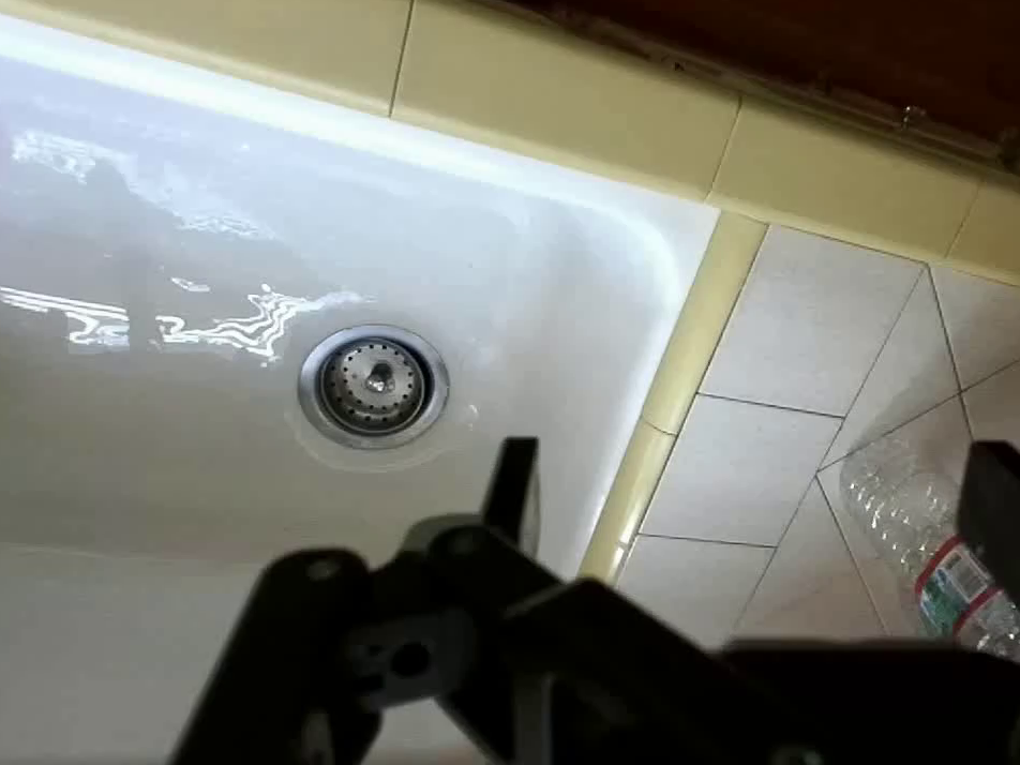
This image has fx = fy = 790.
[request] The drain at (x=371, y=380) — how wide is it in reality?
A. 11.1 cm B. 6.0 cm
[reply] A
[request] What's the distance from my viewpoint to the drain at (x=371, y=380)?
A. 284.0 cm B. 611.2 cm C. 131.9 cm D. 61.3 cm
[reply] D
